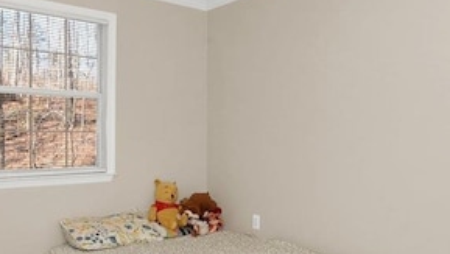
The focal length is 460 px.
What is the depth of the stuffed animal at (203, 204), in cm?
433.2
